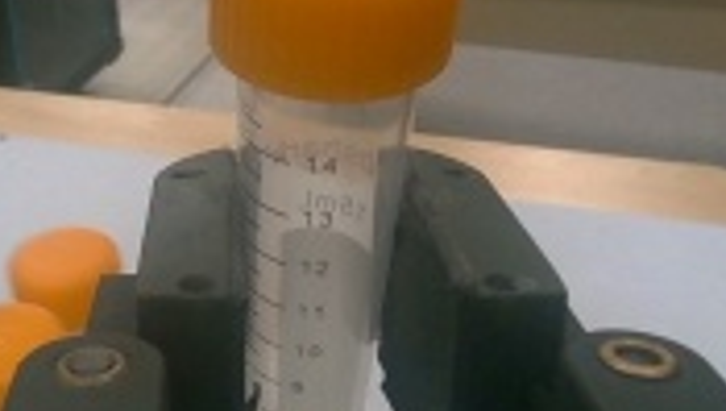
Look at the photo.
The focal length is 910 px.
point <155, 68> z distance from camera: 232 cm.
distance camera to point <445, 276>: 8 cm.
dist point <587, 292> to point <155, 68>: 208 cm.
